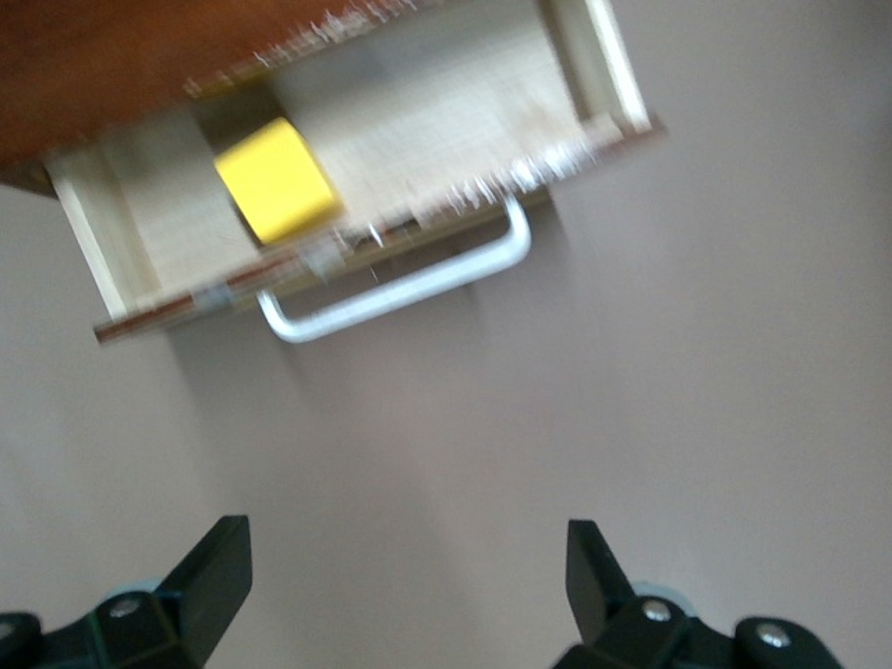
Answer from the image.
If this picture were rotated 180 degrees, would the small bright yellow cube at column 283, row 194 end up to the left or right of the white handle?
Right.
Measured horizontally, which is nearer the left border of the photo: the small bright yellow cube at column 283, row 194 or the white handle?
The small bright yellow cube.
